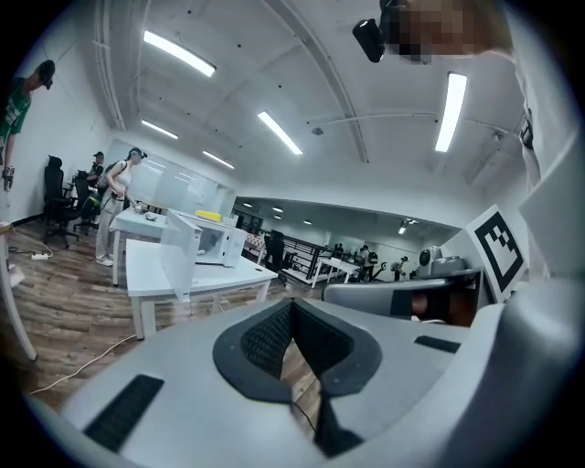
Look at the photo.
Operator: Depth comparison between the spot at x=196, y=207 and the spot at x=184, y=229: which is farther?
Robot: spot at x=196, y=207
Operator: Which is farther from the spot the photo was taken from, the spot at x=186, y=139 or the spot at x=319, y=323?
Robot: spot at x=186, y=139
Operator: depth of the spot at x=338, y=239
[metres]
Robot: 5.7
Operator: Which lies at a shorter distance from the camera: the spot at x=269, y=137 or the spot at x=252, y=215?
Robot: spot at x=269, y=137
